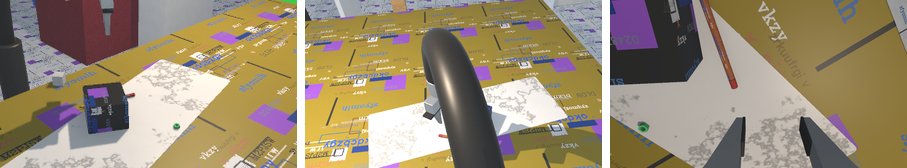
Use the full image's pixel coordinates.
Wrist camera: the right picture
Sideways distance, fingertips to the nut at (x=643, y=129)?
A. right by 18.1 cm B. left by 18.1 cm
B.
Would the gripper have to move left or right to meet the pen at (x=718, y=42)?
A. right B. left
B.
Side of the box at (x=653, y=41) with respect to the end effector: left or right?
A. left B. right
A.
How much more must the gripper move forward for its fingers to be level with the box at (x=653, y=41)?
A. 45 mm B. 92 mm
B.
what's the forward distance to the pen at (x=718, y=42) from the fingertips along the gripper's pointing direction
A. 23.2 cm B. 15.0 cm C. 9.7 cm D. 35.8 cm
B.
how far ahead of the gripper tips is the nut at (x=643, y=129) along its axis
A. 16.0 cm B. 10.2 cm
A.
